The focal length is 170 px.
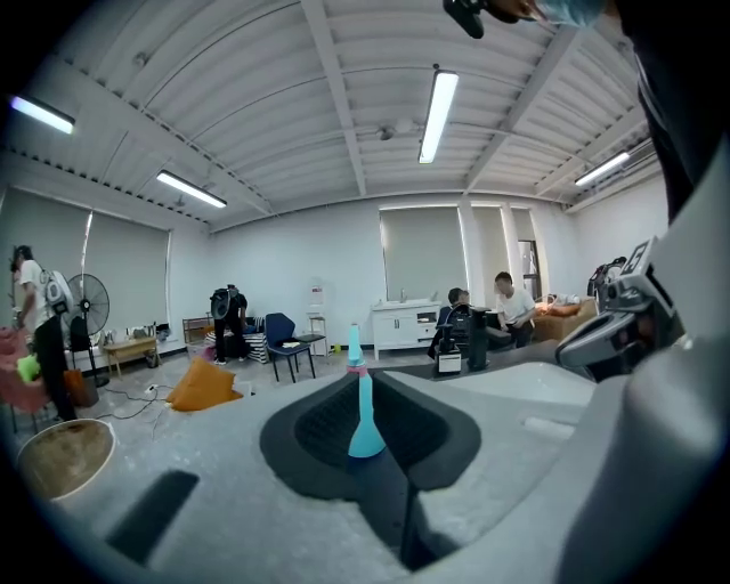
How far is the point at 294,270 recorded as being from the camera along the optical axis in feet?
10.498

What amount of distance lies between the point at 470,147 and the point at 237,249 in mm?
4837

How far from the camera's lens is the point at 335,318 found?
307.3 cm

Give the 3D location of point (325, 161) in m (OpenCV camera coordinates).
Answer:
(-0.601, -1.922, 2.192)

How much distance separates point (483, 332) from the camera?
1.487ft

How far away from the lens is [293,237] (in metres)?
3.232

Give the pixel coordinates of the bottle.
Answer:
[365, 426]

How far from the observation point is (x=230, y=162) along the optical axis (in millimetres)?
1741

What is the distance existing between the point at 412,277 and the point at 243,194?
334.4cm

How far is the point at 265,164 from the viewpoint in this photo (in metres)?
1.993

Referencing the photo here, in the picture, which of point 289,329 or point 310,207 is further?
point 310,207

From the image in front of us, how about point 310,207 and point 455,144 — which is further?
point 310,207

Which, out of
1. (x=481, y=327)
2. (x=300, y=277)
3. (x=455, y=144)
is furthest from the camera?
(x=300, y=277)

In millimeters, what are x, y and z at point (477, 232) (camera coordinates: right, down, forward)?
(2235, -1156, 3011)

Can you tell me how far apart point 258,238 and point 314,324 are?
2318 mm

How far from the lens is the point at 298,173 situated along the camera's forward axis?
2378 millimetres

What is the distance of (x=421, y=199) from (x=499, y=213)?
1780 mm

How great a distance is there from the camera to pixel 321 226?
10.488 feet
